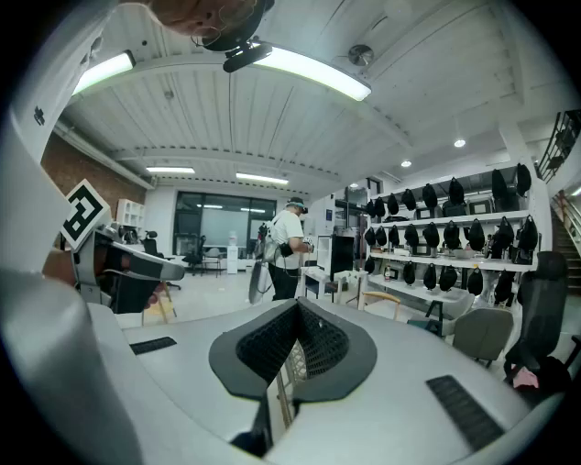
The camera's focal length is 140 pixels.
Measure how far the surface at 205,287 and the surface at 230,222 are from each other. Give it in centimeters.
About 237.5cm apart.
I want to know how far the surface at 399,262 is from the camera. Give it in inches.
Estimated at 61.9in.
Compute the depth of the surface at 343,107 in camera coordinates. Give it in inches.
Around 52.6in.
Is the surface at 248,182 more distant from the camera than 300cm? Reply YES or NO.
YES
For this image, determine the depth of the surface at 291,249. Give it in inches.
Roughly 50.8in.
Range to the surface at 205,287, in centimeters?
Somewhere near 267.6cm.
